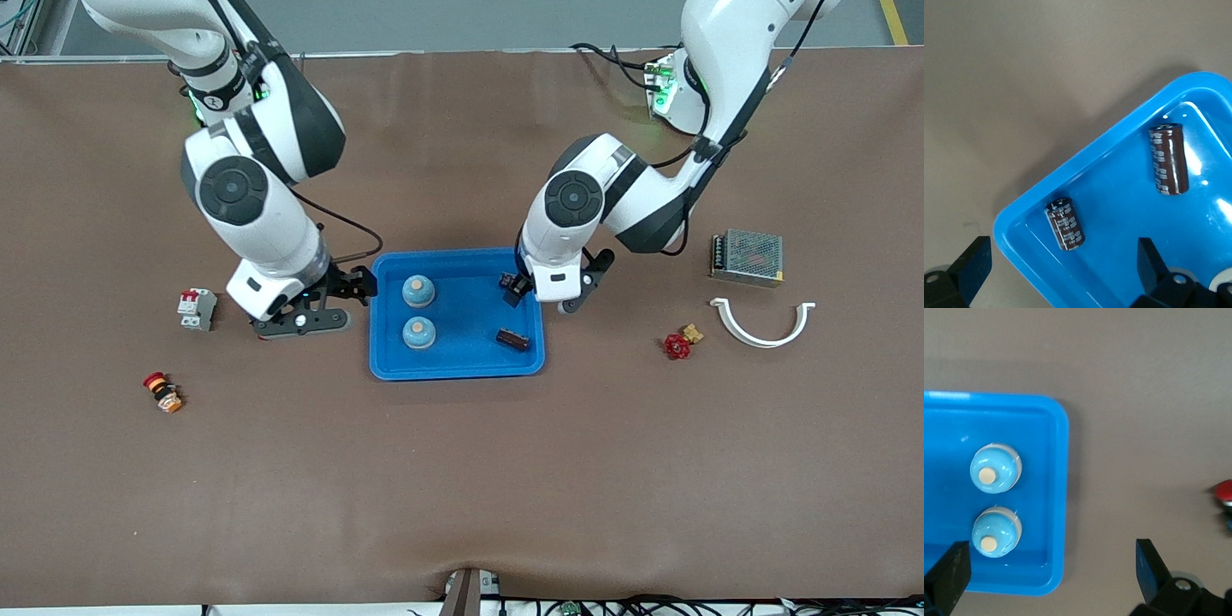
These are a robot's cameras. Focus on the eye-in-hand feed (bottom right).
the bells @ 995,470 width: 6 cm
